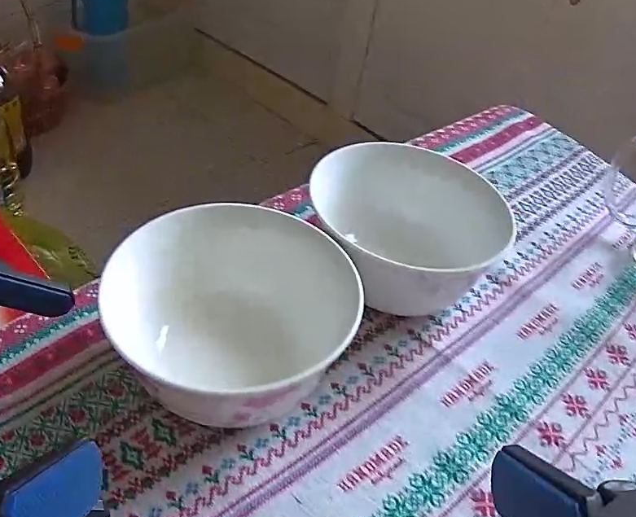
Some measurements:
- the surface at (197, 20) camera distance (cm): 164.3
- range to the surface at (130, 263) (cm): 26.4
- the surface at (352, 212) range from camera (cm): 35.2
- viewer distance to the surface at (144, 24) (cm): 150.2
